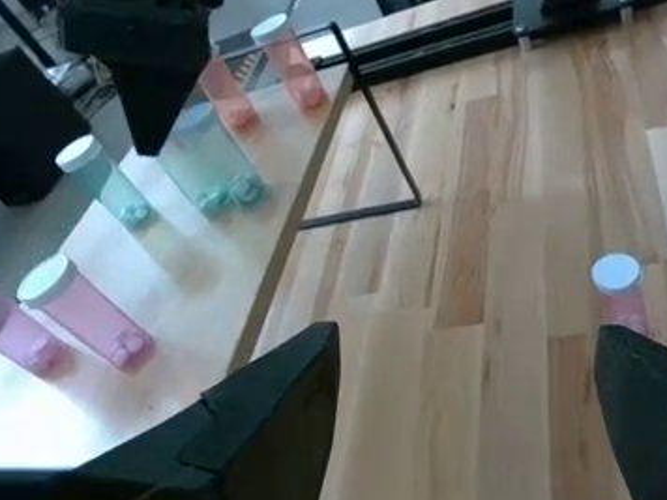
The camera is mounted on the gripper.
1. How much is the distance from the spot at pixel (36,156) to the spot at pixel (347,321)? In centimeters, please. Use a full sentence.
As the crow flies, the spot at pixel (36,156) to the spot at pixel (347,321) is 322.9 cm.
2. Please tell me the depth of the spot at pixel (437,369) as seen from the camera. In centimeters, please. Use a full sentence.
The camera is separated from the spot at pixel (437,369) by 41.7 cm.
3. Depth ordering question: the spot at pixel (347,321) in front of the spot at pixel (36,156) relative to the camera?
Yes.
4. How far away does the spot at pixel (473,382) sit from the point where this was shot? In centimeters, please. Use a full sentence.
In camera coordinates, the spot at pixel (473,382) has a depth of 39.6 cm.
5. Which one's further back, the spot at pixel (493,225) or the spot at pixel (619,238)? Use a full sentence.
Measured from the camera, the farther of the spot at pixel (493,225) and the spot at pixel (619,238) is the spot at pixel (493,225).
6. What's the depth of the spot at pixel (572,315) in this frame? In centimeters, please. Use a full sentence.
Measured from the camera, the spot at pixel (572,315) is 39.2 cm away.
